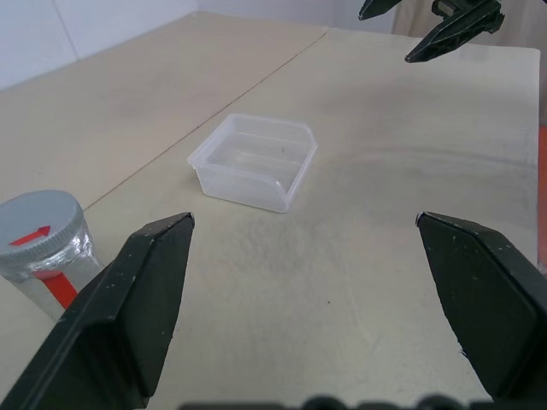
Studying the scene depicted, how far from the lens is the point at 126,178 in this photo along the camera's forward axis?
0.37 metres

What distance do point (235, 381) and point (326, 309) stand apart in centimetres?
8.2

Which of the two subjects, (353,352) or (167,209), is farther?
(167,209)

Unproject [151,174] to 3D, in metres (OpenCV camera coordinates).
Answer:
(-0.139, -0.036, 0.368)

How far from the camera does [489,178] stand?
0.35 m

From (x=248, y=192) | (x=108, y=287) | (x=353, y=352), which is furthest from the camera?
(x=248, y=192)

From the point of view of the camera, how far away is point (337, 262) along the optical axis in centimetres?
28.0

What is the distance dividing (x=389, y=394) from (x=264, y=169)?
0.792ft

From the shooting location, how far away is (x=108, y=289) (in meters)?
0.06

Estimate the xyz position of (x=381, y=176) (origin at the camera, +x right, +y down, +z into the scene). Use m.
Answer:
(0.111, -0.033, 0.356)

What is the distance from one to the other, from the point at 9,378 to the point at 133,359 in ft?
0.71

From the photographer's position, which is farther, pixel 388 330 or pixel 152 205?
pixel 152 205

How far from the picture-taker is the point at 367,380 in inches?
8.40

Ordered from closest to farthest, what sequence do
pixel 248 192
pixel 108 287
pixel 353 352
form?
pixel 108 287, pixel 353 352, pixel 248 192

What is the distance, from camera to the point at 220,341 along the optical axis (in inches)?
9.23

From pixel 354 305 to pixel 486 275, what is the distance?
191 mm

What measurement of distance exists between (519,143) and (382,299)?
288 mm

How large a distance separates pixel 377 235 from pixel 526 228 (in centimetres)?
13.4

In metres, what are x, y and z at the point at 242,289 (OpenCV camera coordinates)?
(-0.028, 0.065, 0.265)

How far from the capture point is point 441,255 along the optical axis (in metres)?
0.09

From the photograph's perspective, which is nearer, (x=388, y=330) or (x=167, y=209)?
(x=388, y=330)

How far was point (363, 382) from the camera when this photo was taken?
0.21 meters

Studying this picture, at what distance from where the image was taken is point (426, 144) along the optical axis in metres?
0.40
